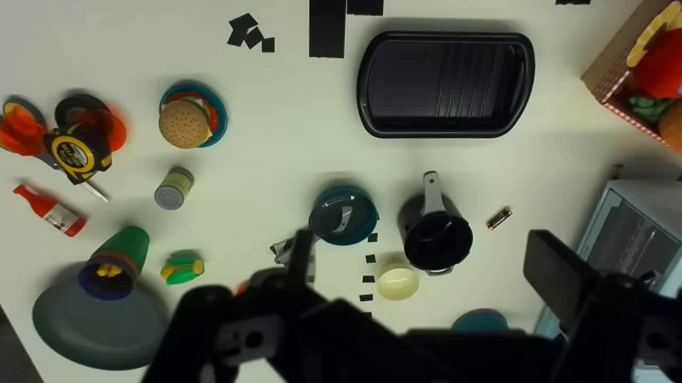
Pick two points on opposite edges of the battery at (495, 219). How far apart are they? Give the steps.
Physical size ≈ 5.4 cm
Endpoints: (487, 227), (511, 208)
Size in the image = √((511 − 487)² + (227 − 208)²) = 31 px
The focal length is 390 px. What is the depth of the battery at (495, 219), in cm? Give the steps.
Depth = focal length × physical size ÷ size in the image = 390 × 5.4 ÷ 31 = 67.9 cm
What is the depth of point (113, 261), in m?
0.595
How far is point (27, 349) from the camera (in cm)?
82.4
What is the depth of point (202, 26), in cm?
53.0
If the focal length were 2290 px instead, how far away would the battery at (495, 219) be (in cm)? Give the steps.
Depth = focal length × physical size ÷ size in the image = 2290 × 5.4 ÷ 31 = 398.9 cm
